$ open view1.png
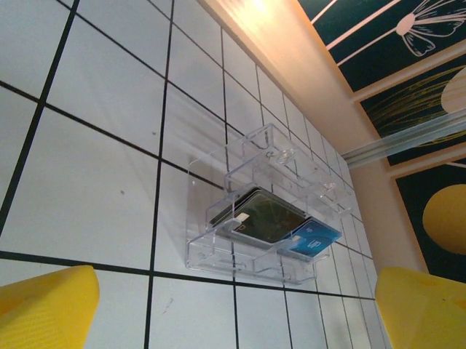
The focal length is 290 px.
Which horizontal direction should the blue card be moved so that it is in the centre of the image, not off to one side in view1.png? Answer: left
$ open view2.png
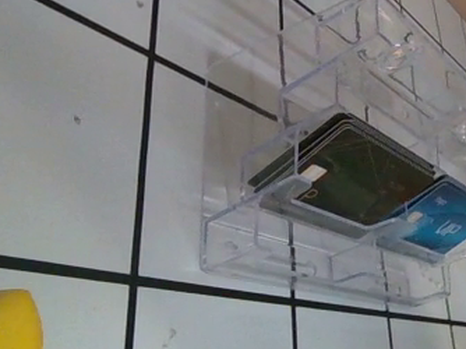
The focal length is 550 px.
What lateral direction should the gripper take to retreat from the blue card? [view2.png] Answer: left
